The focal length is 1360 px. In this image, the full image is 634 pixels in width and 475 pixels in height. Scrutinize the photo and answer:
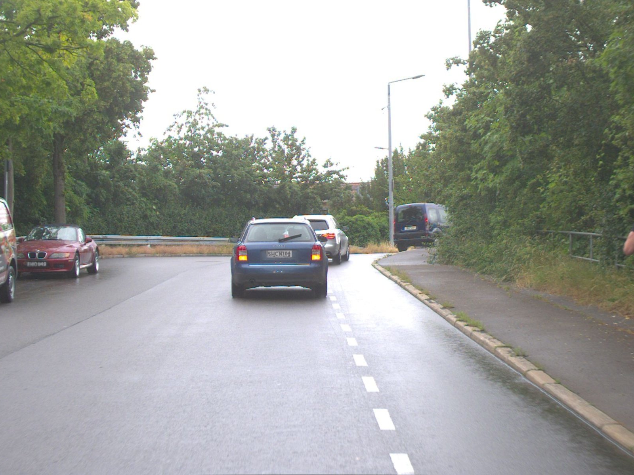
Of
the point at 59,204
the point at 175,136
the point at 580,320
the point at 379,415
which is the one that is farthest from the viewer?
the point at 175,136

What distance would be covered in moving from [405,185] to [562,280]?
49981 millimetres

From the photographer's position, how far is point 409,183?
74256 millimetres

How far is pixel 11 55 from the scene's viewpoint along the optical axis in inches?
1292

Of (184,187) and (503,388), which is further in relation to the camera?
(184,187)

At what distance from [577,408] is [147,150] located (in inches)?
1776

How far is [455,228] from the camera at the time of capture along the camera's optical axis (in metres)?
41.4

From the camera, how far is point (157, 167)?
5875 centimetres

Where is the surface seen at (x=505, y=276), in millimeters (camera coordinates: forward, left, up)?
(27590, -3832, -781)

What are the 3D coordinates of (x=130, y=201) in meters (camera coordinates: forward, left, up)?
(55.05, 7.57, 1.45)

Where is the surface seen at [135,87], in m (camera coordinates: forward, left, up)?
(42.96, 5.75, 4.73)

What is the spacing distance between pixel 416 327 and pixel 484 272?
1360 cm

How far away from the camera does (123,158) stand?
54.7 m

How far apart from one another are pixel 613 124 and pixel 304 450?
1329 cm

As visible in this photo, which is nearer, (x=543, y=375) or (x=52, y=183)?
(x=543, y=375)

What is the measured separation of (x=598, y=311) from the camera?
771 inches

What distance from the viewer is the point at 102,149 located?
51.7m

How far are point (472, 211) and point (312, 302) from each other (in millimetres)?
18547

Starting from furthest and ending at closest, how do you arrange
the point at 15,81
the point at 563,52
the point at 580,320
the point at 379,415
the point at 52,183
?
1. the point at 52,183
2. the point at 15,81
3. the point at 563,52
4. the point at 580,320
5. the point at 379,415

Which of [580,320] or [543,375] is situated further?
[580,320]

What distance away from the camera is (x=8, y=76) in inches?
1179

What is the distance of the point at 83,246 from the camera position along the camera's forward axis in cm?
3256

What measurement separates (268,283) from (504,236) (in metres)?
10.0
